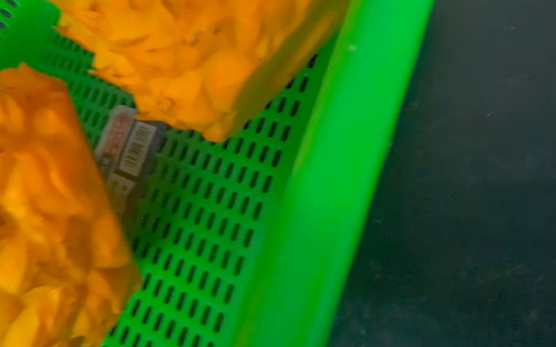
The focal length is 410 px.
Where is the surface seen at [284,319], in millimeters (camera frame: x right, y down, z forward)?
(1, 29, 91)

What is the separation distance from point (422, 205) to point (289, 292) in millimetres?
105

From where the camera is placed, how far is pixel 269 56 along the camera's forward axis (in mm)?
114

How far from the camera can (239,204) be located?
0.581ft

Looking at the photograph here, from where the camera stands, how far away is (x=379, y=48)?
3.72 inches

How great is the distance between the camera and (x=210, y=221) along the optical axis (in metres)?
0.18

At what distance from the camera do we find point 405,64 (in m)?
0.10

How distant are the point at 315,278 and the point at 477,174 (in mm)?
114

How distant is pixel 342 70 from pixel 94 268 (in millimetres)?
92

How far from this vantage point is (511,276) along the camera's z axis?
16.6 cm

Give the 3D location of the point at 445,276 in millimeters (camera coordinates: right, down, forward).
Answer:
(64, 37, 171)

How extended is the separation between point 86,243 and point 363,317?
112 millimetres

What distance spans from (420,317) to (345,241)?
95 millimetres

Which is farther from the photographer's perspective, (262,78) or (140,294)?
(140,294)

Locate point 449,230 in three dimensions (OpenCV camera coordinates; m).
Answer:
(0.067, 0.021, 0.174)

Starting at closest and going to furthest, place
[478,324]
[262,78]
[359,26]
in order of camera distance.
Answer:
[359,26] < [262,78] < [478,324]

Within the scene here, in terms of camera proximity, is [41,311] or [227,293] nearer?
[41,311]

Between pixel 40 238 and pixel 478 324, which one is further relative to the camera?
pixel 478 324

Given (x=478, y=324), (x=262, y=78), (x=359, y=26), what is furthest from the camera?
(x=478, y=324)

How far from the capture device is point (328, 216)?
0.09m

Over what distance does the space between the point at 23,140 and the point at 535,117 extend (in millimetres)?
188

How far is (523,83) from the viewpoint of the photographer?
181 millimetres

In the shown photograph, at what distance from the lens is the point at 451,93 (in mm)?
186
